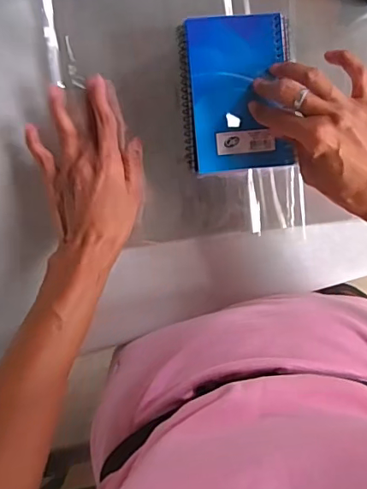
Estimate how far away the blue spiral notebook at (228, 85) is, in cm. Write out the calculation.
Edges: (234, 15), (234, 172)
Real size ≈ 13.6 cm
Size in the image = 172 − 15 = 157 px
Focal length ≈ 500 px
Depth = focal length × real size / size in the image = 500 × 13.6 / 157 = 43.3 cm
